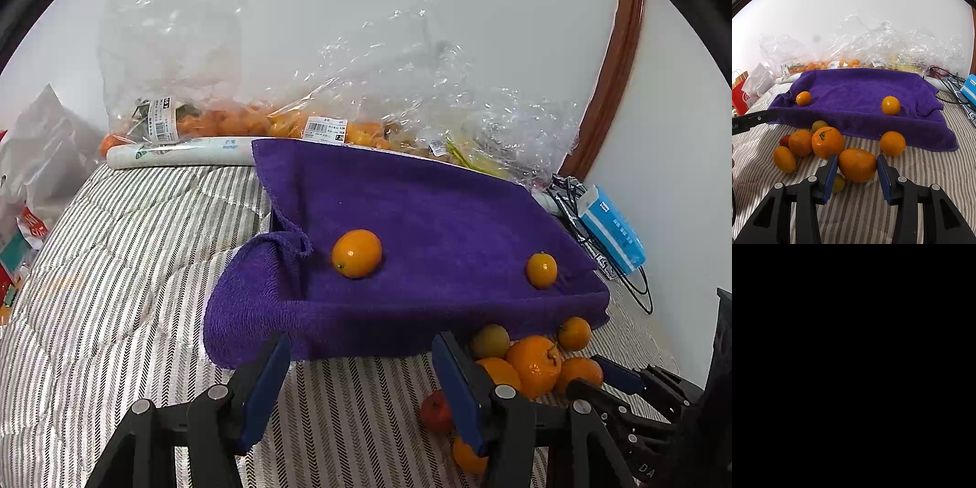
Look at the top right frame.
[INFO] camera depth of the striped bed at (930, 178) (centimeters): 11.2
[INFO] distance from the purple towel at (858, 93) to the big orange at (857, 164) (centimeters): 19.2
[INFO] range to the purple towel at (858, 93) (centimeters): 26.3
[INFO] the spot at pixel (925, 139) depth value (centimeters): 13.9
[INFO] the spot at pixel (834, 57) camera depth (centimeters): 40.6
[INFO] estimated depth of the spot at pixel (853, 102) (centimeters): 23.6
